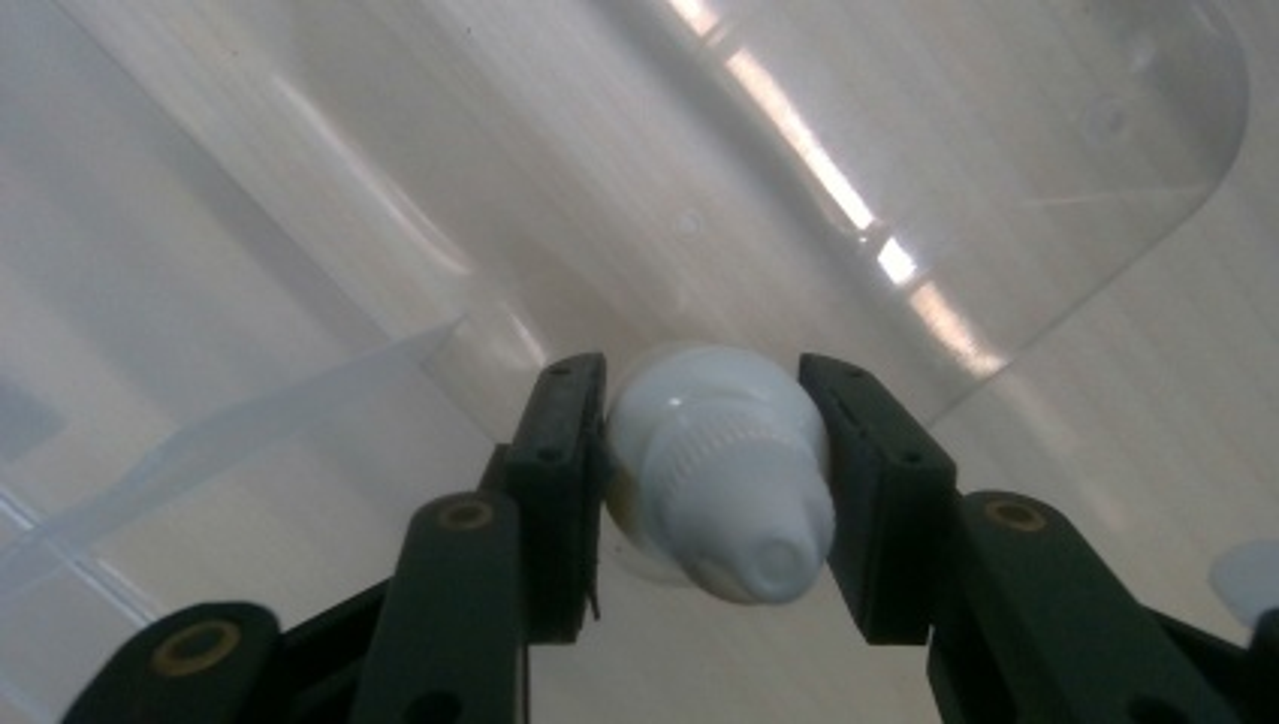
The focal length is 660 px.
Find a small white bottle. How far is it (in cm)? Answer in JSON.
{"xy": [722, 505], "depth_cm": 7.2}
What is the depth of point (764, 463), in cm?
7.4
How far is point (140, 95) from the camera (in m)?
0.141
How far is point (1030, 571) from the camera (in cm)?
6.1
